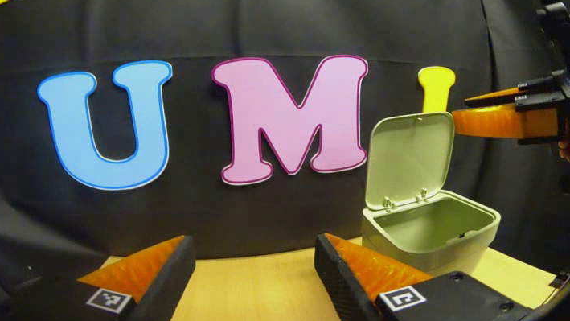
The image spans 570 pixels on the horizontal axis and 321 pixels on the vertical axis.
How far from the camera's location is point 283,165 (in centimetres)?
43.9

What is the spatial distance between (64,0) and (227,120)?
44.0 centimetres

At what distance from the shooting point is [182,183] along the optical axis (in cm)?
42.8

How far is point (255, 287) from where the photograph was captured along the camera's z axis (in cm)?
50.2

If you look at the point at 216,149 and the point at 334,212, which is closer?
the point at 216,149

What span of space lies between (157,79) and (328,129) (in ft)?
0.961

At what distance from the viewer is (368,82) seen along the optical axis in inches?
16.19

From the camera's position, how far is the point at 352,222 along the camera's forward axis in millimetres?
579

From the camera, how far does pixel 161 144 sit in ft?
1.232

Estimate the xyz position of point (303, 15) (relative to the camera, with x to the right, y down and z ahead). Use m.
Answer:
(0.038, -0.261, 0.354)

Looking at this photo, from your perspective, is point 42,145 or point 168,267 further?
point 42,145

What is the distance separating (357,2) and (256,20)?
191 millimetres

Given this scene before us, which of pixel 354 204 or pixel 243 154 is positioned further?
pixel 354 204

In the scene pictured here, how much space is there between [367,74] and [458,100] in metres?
0.241

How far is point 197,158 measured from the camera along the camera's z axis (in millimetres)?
410

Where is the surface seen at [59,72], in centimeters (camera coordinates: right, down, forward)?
(-39.0, -15.9, 29.4)

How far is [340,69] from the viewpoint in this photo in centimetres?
39.1

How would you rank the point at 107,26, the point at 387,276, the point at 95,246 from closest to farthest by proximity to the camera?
the point at 387,276
the point at 107,26
the point at 95,246

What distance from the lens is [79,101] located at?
31.3 centimetres

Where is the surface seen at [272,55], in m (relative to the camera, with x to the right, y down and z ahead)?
(-0.017, -0.180, 0.363)

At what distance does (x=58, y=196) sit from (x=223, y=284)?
411 mm

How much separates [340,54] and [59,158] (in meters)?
0.539

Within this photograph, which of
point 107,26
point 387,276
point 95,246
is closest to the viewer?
point 387,276
